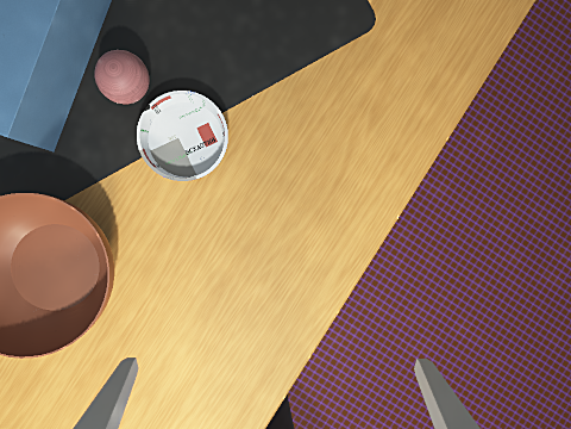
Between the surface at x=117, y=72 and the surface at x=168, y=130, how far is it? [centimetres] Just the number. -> 5.8
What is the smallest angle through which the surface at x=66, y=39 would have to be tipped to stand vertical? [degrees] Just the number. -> 0
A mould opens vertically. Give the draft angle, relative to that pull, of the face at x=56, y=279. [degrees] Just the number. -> 90
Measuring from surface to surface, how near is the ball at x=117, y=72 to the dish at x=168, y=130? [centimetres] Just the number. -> 0.8
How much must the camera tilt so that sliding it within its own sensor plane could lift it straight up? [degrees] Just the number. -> 85
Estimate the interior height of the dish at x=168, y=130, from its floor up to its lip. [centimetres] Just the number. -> 1.5
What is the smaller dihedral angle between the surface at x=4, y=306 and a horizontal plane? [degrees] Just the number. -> 47
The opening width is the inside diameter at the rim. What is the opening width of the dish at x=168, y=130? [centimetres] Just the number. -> 6.7
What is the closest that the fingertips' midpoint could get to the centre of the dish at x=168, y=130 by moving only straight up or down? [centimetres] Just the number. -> 11.7
